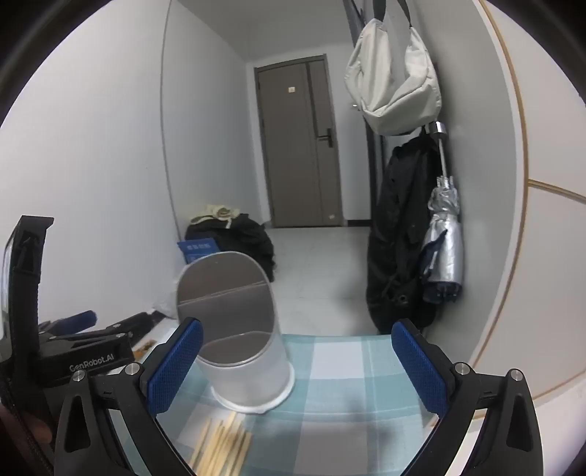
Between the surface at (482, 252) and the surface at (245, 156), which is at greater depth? In this photo, of the surface at (482, 252) and the surface at (245, 156), the more distant one is the surface at (245, 156).
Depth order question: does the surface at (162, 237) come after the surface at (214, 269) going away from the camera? yes
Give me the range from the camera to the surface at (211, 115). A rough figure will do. The image puts the surface at (211, 115) at a depth of 151 centimetres.
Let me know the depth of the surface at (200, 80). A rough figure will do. The surface at (200, 80) lies at roughly 128 centimetres from the camera.
